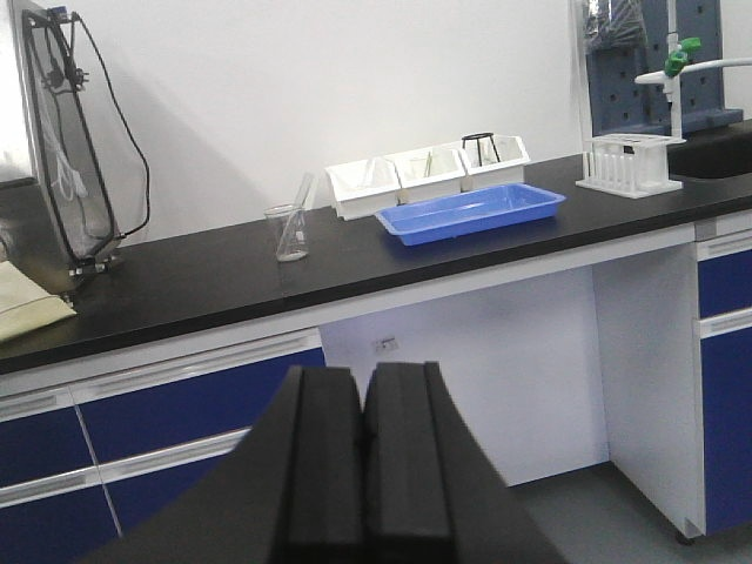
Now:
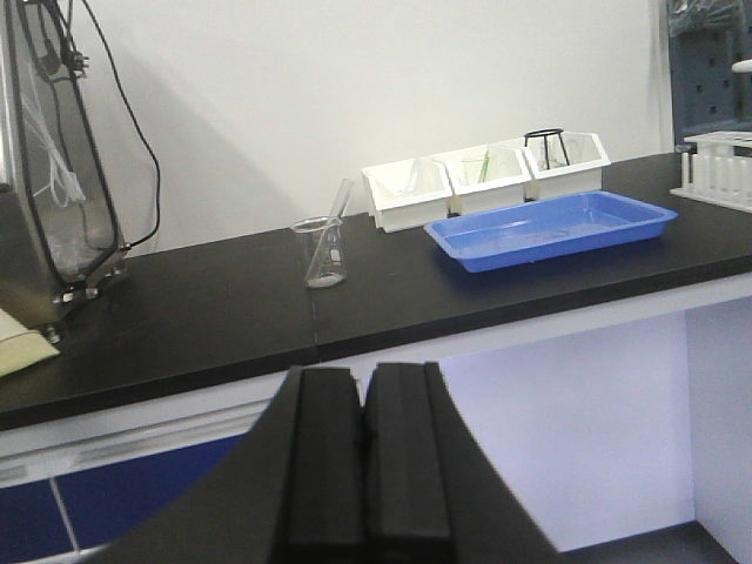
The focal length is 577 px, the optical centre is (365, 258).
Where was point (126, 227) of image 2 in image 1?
[120, 219]
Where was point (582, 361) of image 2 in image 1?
[509, 325]
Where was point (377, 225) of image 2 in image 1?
[338, 214]
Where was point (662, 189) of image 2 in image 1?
[570, 181]
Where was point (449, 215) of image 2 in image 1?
[398, 204]
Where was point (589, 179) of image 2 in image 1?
[513, 174]
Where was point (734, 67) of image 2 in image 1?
[637, 79]
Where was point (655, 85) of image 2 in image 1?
[575, 94]
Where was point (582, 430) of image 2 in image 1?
[511, 384]
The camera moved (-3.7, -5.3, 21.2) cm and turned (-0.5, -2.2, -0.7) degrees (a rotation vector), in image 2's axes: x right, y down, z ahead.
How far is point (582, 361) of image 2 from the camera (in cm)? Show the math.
In image 1: (509, 325)
Lens distortion: small
With the camera's turn undone = (509, 325) rotated by (0.5, 2.2, 0.7) degrees = (532, 322)
Parallax in x = 532 - 582 = -50 px
Pixels from centre = 532 - 365 = 167 px
Depth = (focal length * move right - pixels from centre * move ahead) / parallax = (577 * (-3.7) - 167 * 21.2) / (-50) = (-2134.9 - 3540.4) / (-50) = -5675.3 / (-50) = 113.5 cm
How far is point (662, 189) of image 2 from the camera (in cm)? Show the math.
In image 1: (570, 181)
Lens distortion: small
With the camera's turn undone = (570, 181) rotated by (0.5, 2.2, 0.7) degrees = (597, 177)
Parallax in x = 597 - 662 = -65 px
Pixels from centre = 597 - 365 = 232 px
Depth = (focal length * move right - pixels from centre * move ahead) / parallax = (577 * (-3.7) - 232 * 21.2) / (-65) = (-2134.9 - 4918.4) / (-65) = -7053.3 / (-65) = 108.5 cm
